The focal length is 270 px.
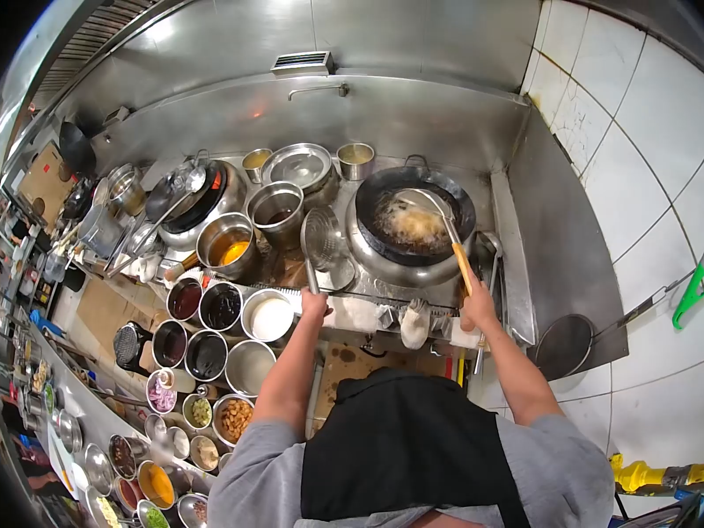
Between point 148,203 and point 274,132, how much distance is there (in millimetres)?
746

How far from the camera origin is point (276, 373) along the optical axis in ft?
1.568

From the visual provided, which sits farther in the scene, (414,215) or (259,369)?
(414,215)

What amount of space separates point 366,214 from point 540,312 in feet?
2.276

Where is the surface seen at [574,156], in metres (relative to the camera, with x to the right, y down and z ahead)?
(0.665, -0.335, 0.560)

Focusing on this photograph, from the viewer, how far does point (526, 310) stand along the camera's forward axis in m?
0.792

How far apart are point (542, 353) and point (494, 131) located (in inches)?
36.90

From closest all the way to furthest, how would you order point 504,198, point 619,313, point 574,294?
point 619,313 < point 574,294 < point 504,198

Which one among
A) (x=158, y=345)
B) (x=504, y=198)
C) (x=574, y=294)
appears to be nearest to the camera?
(x=574, y=294)

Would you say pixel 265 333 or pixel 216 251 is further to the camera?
pixel 216 251

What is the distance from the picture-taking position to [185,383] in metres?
0.681

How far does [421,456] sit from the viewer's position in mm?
220

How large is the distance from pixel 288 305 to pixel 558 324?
0.782 metres

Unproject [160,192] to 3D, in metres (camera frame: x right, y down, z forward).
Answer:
(-0.929, -0.347, 1.032)

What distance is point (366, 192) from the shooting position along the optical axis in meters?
0.935

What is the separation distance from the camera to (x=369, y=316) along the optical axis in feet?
2.764

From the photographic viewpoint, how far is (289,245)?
1.056 m

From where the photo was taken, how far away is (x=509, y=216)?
99.2 centimetres

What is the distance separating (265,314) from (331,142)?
0.886m

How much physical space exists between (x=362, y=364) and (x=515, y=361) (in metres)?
1.071

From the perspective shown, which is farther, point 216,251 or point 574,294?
point 216,251

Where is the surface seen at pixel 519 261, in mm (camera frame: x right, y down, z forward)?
(638, -12, 887)

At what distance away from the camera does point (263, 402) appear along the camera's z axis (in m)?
0.417
